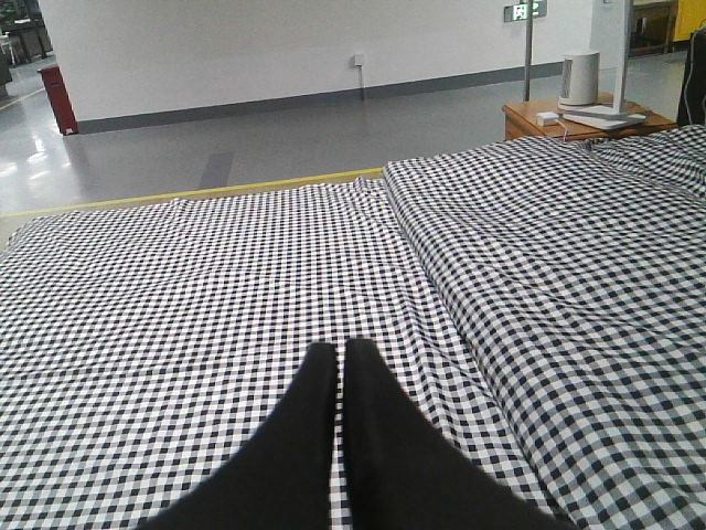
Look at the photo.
### Out of point (68,392) and point (131,247), which is closer in?
Point (68,392)

### Give the depth of point (460,505) relative to the camera.
2.4 inches

### Checking: how far is point (239,216) from my camera right now?
54.2 inches

### What's the camera depth reading for point (573,163)?
47.2 inches

### Determine whether point (687,286) is positioned farther from the camera than point (351,281). (Y/N)
N

